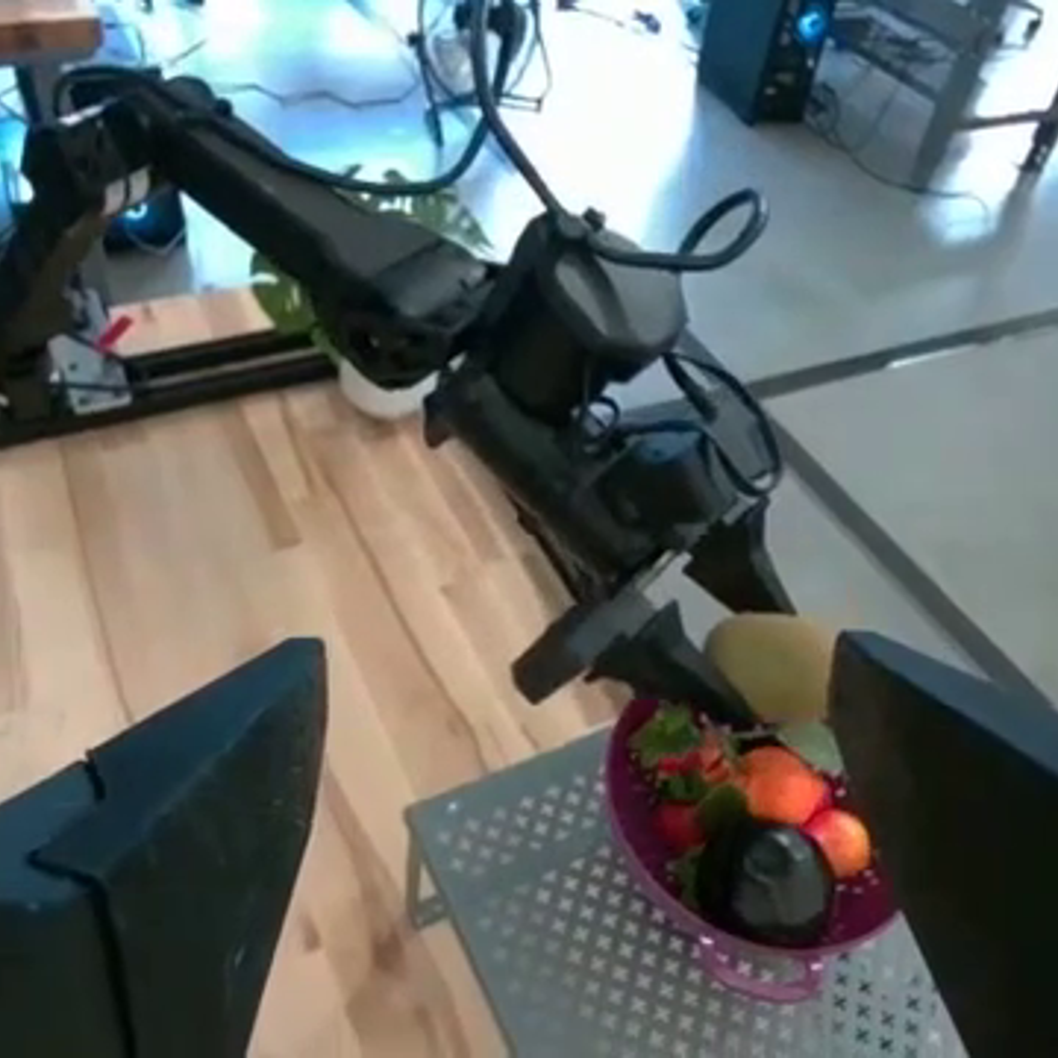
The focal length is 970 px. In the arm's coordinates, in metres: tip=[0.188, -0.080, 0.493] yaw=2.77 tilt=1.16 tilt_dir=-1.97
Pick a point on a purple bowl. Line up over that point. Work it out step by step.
Purple bowl: at (865, 909)
Spot straight below the gripper: below the picture
Offset right in the picture ≈ 0.162 m
Offset up in the picture ≈ 0.118 m
Picture right, in the arm's axes = (cos(yaw), sin(yaw)) = (cos(2.77), sin(2.77)) = (-0.932, 0.363)
Picture up, in the arm's axes = (-sin(yaw), cos(yaw)) = (-0.363, -0.932)
Move = offset right × picture right + offset up × picture up = 0.162 × (-0.932, 0.363) + 0.118 × (-0.363, -0.932) = (-0.194, -0.051) m
Goal = tip + move = (0.188, -0.080) + (-0.194, -0.051) = (-0.006, -0.131) m
Length of the move = √((-0.194)² + (-0.051)²) = 0.201 m
Lined up already (within 0.02 m)? 0.201 ≥ 0.02, so no
